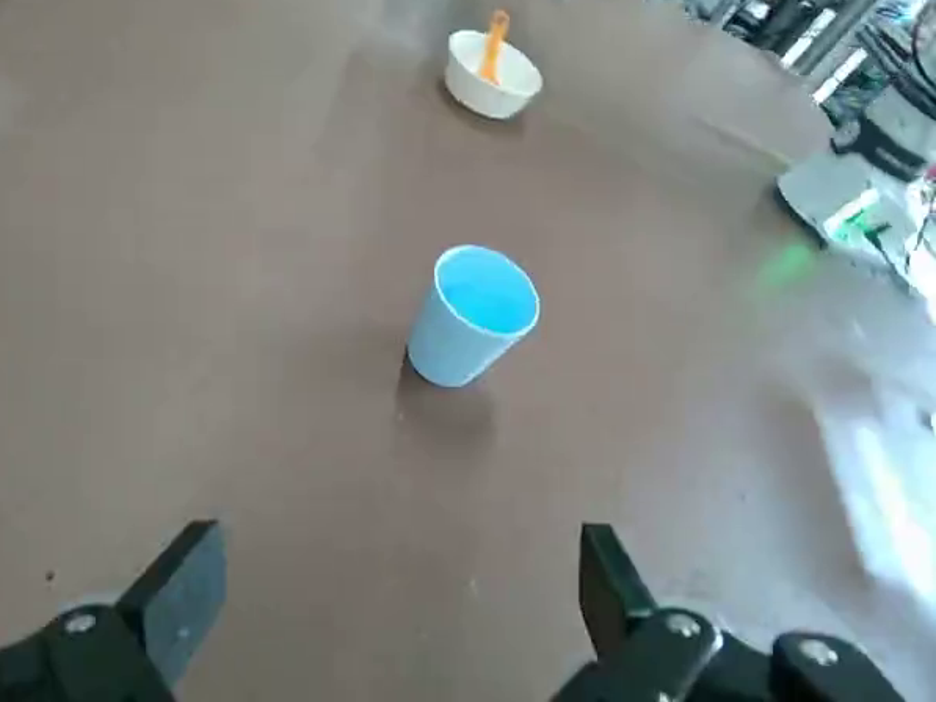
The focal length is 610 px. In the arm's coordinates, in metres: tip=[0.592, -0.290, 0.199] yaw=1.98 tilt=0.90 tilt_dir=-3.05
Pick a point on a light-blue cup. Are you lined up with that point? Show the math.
Light-blue cup: pixel (482, 306)
Where the gripper would land if lowered straight down: (276, 682)
Gap right in the picture ~ 0.097 m
Gap up in the picture ~ 0.244 m
Picture right, in the arm's axes = (cos(yaw), sin(yaw)) = (cos(1.98), sin(1.98)) = (-0.398, 0.917)
Picture up, in the arm's axes = (-sin(yaw), cos(yaw)) = (-0.917, -0.398)
Move = gap right * picture right + gap up * picture up = 0.097 * (-0.398, 0.917) + 0.244 * (-0.917, -0.398) = (-0.262, -0.008) m
Target = tip + move = (0.592, -0.290) + (-0.262, -0.008) = (0.330, -0.298) m
Distance to move = sqrt((-0.262)**2 + (-0.008)**2) = 0.262 m
Lined up (within 0.02 m)? 0.262 >= 0.02, so no
